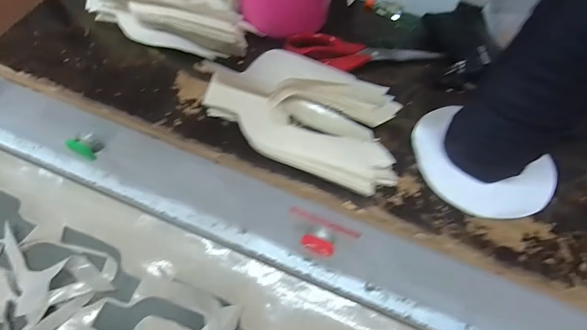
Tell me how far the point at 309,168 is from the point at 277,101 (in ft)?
0.259

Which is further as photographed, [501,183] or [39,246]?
[39,246]

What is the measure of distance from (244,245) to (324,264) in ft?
0.398

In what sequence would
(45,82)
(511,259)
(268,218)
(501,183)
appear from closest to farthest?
(511,259)
(501,183)
(45,82)
(268,218)

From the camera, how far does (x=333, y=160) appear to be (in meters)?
0.286

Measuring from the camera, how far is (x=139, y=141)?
0.534 metres

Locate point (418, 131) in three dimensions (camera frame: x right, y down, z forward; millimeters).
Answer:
(130, -34, 331)

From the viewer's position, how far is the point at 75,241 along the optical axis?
570 mm

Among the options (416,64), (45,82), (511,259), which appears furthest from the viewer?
(416,64)

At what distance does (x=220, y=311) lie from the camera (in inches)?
20.13

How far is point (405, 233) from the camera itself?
27.9 cm

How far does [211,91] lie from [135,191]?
0.284 meters

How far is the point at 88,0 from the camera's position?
0.398 metres

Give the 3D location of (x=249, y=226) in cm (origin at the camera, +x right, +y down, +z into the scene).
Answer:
(-6.7, 9.5, 49.0)

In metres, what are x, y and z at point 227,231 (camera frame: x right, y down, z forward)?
(-0.102, 0.102, 0.491)

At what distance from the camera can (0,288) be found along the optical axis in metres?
0.524

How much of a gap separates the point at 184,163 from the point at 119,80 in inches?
7.37

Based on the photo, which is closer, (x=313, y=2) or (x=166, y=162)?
(x=313, y=2)

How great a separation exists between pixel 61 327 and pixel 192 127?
42.2cm

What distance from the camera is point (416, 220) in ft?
0.926

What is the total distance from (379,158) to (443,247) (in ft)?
0.307

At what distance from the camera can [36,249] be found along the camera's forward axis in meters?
0.554

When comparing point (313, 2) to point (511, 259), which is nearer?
point (511, 259)
